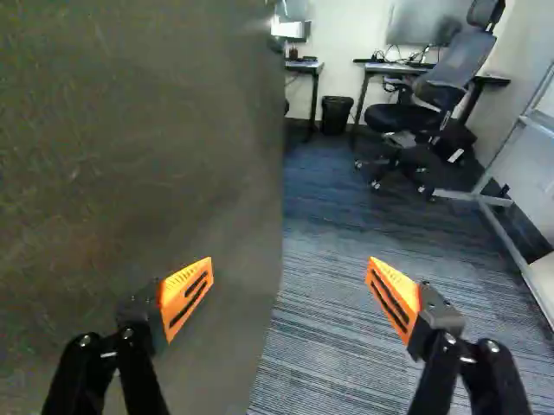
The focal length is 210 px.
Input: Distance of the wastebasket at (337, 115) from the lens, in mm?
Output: That's 2441mm.
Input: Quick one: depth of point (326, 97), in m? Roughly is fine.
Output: I'd say 2.46m.
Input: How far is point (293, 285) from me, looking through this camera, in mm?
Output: 1060mm from the camera.
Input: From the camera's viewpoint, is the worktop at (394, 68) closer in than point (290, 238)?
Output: nope
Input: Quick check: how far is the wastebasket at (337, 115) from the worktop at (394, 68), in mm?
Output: Best guess: 743mm.
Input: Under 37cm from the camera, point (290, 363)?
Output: nope
